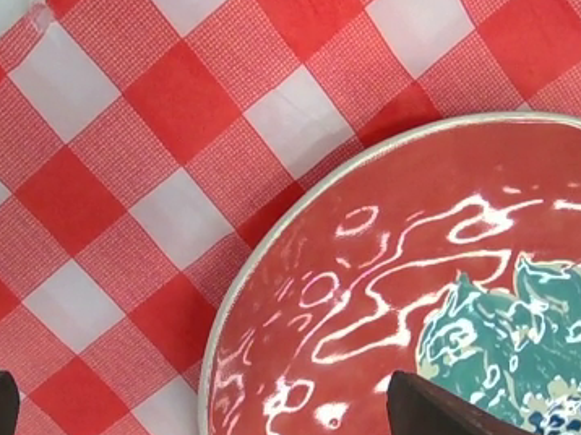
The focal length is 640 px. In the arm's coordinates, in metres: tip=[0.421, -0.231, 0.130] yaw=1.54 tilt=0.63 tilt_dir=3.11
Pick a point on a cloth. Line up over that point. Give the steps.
Cloth: pixel (57, 231)
Where the gripper would land: (202, 288)
Offset right in the picture: about -0.055 m
Offset up in the picture: about 0.023 m
Picture right, in the arm's axes = (cos(yaw), sin(yaw)) = (cos(1.54), sin(1.54)) = (0.031, 1.000)
Picture up, in the arm's axes = (-sin(yaw), cos(yaw)) = (-1.000, 0.031)
Move = offset right * picture right + offset up * picture up = -0.055 * (0.031, 1.000) + 0.023 * (-1.000, 0.031) = (-0.025, -0.054) m
Target = tip + move = (0.421, -0.231) + (-0.025, -0.054) = (0.396, -0.285) m
Length of the move = sqrt((-0.025)^2 + (-0.054)^2) = 0.060 m
Lined up to begin with (within 0.02 m)? 0.060 >= 0.02, so no
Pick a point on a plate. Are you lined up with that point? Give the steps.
Plate: pixel (525, 262)
Where the gripper would land: (202, 288)
Offset right in the picture: about 0.126 m
Offset up in the picture: about 0.011 m
Picture right, in the arm's axes = (cos(yaw), sin(yaw)) = (cos(1.54), sin(1.54)) = (0.031, 1.000)
Picture up, in the arm's axes = (-sin(yaw), cos(yaw)) = (-1.000, 0.031)
Move = offset right * picture right + offset up * picture up = 0.126 * (0.031, 1.000) + 0.011 * (-1.000, 0.031) = (-0.007, 0.126) m
Target = tip + move = (0.421, -0.231) + (-0.007, 0.126) = (0.414, -0.105) m
Length of the move = sqrt((-0.007)^2 + 0.126^2) = 0.126 m
Lined up (within 0.02 m)? 0.126 >= 0.02, so no
